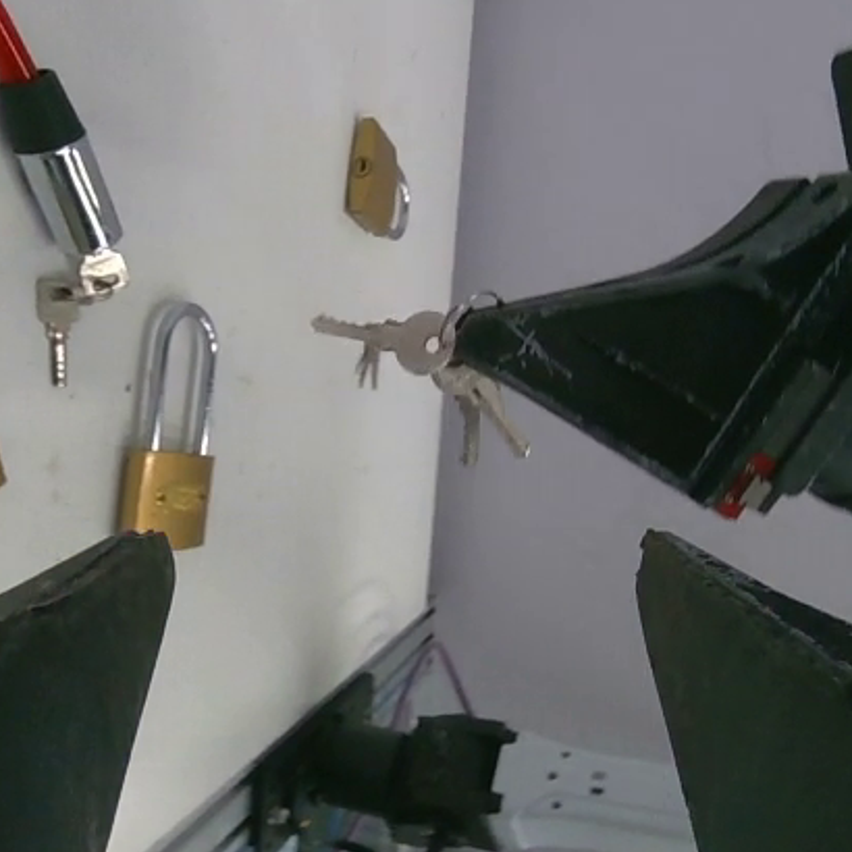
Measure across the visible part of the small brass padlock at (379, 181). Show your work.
Physical size ≈ 7.0 cm
Edges: (375, 234), (384, 130)
Size in pixels = √((384 − 375)² + (234 − 130)²) = 104 px
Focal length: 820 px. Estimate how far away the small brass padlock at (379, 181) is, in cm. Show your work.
Distance from the camera = focal length × physical size / size in pixels = 820 × 7.0 / 104 = 55.2 cm
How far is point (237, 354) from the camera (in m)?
0.439
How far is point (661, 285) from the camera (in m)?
0.235
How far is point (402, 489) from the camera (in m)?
0.734
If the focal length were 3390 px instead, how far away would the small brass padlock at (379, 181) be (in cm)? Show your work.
Distance from the camera = focal length × physical size / size in pixels = 3390 × 7.0 / 104 = 228.2 cm
